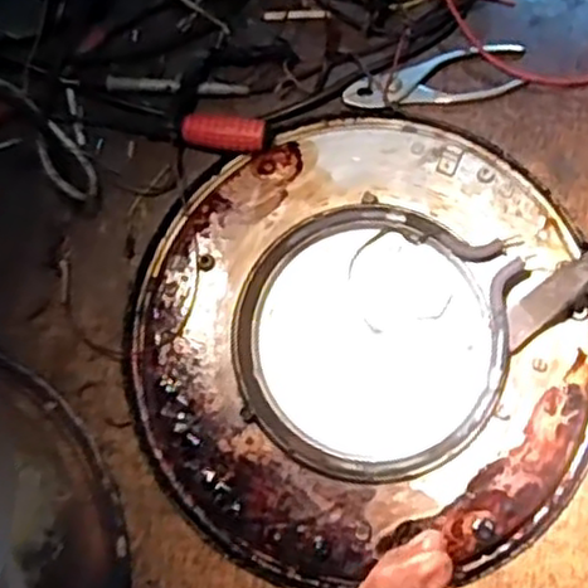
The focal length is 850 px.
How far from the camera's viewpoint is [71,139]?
58.0 cm

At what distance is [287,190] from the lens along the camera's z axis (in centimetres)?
54.9

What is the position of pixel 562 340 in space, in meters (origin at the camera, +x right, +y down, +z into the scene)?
(0.168, 0.029, 0.527)

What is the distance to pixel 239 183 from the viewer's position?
556 mm

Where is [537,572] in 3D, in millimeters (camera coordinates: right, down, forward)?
(148, 170, 522)

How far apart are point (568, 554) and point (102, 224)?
1.195ft

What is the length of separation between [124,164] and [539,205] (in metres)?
0.278

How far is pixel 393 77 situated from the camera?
0.566 meters

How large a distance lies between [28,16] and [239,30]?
0.467ft

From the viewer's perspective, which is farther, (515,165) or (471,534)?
(515,165)

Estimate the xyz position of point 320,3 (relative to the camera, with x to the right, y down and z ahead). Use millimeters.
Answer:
(18, -203, 582)

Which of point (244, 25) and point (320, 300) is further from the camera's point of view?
point (244, 25)

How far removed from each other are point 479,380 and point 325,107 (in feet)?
0.685

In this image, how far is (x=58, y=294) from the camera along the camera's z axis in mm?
564

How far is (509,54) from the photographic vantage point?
1.883 feet

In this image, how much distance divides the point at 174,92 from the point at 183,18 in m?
0.054

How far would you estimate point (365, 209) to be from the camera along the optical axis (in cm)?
53.6

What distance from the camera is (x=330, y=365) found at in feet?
1.736

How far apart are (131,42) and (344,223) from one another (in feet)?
0.649

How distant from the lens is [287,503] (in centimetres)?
51.5

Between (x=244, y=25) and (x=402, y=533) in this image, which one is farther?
(x=244, y=25)
